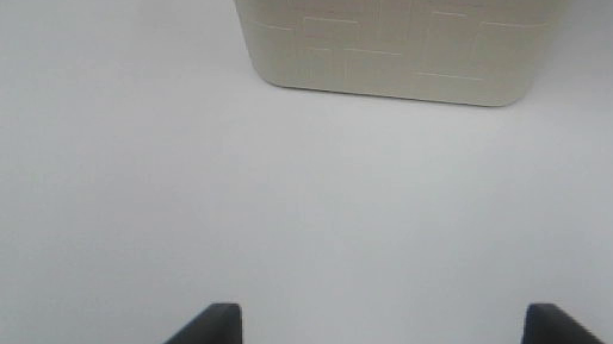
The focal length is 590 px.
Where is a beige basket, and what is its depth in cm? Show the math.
Position in the image: (412, 8)
Edge pixels: (239, 16), (558, 16)
Size in the image = 558 - 239 = 319 px
Physical size ≈ 20.4 cm
Depth = focal length × physical size / size in the image = 590 × 20.4 / 319 = 37.7 cm
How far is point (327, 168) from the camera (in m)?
0.42
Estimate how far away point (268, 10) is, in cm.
38.4
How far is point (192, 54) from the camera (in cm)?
47.6
